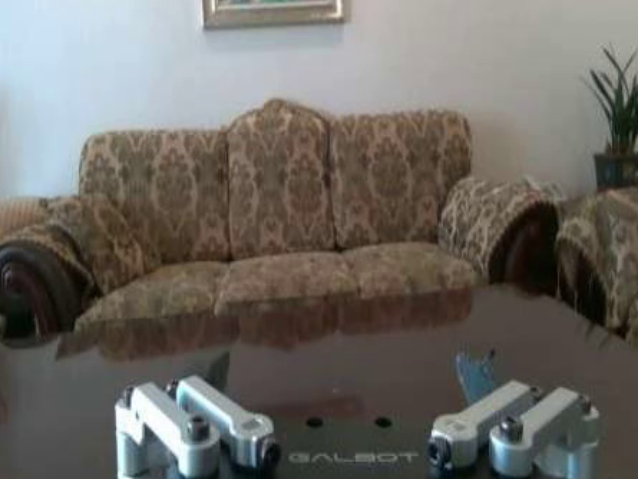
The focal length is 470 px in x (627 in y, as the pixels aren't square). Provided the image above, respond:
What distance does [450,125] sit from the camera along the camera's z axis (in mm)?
2489

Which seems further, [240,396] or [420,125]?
[420,125]

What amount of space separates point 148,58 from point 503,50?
2098mm

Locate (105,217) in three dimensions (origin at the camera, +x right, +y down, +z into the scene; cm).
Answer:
(-95.0, -7.6, 205.4)

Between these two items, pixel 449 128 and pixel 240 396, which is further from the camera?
pixel 449 128

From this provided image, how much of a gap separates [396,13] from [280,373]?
209.0 centimetres

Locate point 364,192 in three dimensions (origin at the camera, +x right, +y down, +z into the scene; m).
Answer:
(0.236, -0.186, 2.441)

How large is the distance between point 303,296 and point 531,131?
183.6cm

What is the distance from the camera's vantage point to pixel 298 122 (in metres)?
2.477

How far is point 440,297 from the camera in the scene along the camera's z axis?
58.95 inches

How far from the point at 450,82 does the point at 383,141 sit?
639 mm

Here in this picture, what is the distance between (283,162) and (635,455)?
6.225 ft

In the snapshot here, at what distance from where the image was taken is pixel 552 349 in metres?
1.132

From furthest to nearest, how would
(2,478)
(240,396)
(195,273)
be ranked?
(195,273) → (240,396) → (2,478)

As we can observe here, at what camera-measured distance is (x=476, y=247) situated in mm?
2003

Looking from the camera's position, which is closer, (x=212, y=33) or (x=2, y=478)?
(x=2, y=478)

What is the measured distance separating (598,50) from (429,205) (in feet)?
4.637

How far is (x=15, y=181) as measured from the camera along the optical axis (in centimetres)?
261.8

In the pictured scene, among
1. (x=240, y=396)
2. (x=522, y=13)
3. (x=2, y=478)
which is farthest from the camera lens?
(x=522, y=13)

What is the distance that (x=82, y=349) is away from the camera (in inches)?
52.23

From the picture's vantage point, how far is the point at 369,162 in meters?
2.450

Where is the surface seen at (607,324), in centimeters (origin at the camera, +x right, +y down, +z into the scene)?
(100.4, 22.2, 164.4)

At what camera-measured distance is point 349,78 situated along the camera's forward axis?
2730 millimetres
